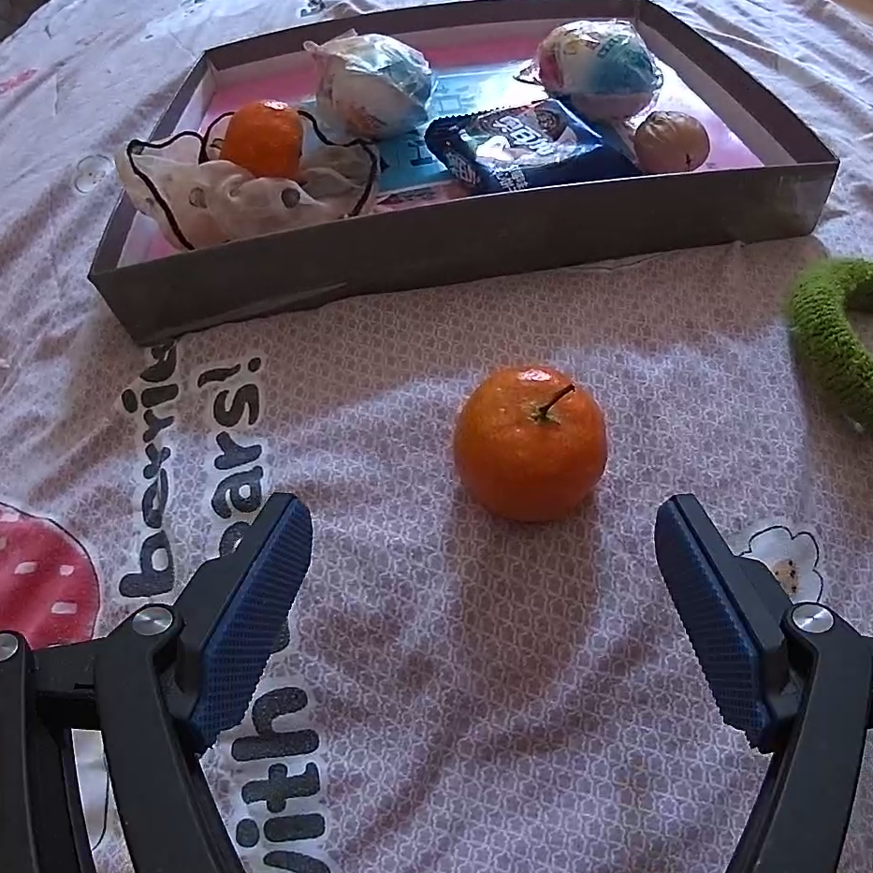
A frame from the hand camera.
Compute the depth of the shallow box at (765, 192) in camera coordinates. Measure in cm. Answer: 20 cm
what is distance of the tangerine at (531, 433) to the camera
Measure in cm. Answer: 13 cm
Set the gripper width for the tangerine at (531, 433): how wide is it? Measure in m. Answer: 0.04 m
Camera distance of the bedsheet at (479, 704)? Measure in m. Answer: 0.12 m
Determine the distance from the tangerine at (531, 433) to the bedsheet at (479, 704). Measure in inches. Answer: 3 in
